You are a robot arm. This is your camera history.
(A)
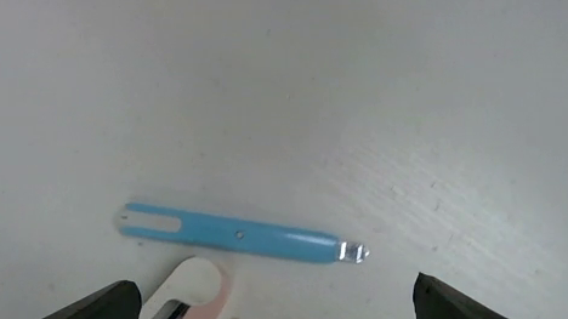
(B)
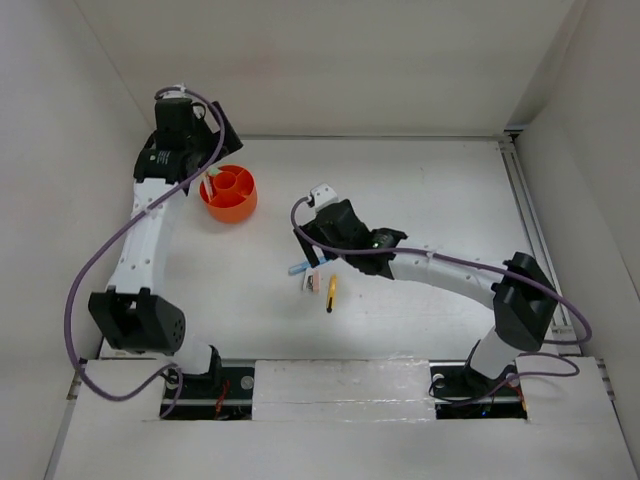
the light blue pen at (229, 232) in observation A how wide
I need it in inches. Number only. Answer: 0.8
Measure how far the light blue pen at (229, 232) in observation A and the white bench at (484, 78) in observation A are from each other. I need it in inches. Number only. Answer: 7.2
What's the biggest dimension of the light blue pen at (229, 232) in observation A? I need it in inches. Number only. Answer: 5.6
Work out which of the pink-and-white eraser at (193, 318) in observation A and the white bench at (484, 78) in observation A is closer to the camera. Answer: pink-and-white eraser
